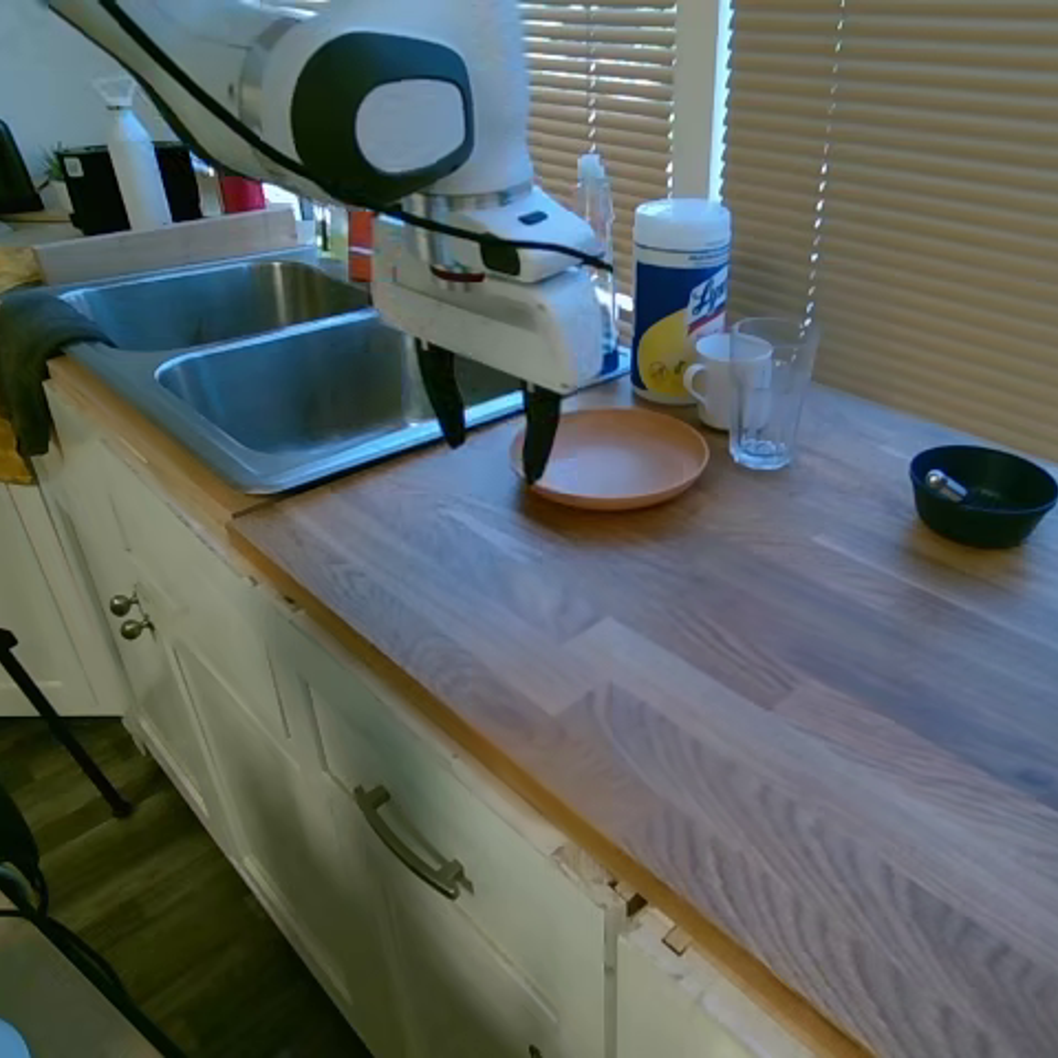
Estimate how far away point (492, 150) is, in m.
0.521
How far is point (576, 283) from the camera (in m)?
0.554
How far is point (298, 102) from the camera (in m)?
0.426
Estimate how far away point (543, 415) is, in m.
0.627
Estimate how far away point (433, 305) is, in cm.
62.0
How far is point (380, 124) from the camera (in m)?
0.441
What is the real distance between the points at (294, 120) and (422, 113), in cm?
6.5
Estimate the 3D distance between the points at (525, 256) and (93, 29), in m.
0.244
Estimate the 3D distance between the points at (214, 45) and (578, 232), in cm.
22.1
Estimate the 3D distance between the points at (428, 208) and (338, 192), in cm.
8.9
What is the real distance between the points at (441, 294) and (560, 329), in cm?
11.7
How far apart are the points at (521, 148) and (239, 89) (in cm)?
16.3
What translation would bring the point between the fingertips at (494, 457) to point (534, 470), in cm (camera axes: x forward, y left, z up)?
-3.4, -3.5, -1.3
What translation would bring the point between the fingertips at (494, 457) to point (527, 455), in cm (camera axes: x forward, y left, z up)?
-4.6, -3.1, -0.2
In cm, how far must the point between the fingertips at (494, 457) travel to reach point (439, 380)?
7.4
